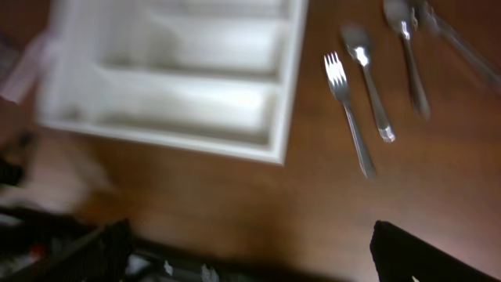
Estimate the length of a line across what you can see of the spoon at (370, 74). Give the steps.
True size: about 19.5 cm
Edge pixels: (351, 24), (395, 138)
Size in pixels = sqrt((395 - 351)^2 + (138 - 24)^2) = 122 px
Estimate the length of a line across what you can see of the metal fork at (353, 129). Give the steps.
True size: about 20.5 cm
Edge pixels: (329, 54), (368, 177)
Size in pixels = sqrt((368 - 329)^2 + (177 - 54)^2) = 129 px
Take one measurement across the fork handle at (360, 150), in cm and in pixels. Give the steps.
True size: about 12.1 cm
Edge pixels: (343, 104), (371, 177)
Size in pixels = sqrt((371 - 343)^2 + (177 - 104)^2) = 78 px
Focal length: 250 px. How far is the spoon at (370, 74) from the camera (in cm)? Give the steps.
Depth = focal length * true size / size in pixels = 250 * 19.5 / 122 = 40.0 cm
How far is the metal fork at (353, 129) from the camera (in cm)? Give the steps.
Depth = focal length * true size / size in pixels = 250 * 20.5 / 129 = 39.7 cm
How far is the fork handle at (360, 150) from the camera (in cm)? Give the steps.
Depth = focal length * true size / size in pixels = 250 * 12.1 / 78 = 38.8 cm
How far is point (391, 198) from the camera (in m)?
0.381
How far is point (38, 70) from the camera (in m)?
0.515
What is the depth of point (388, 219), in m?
0.380
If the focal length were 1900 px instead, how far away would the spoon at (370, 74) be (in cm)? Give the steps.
Depth = focal length * true size / size in pixels = 1900 * 19.5 / 122 = 303.7 cm
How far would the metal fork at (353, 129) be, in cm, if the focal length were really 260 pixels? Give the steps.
Depth = focal length * true size / size in pixels = 260 * 20.5 / 129 = 41.3 cm
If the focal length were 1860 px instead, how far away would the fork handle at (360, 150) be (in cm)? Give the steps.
Depth = focal length * true size / size in pixels = 1860 * 12.1 / 78 = 288.5 cm
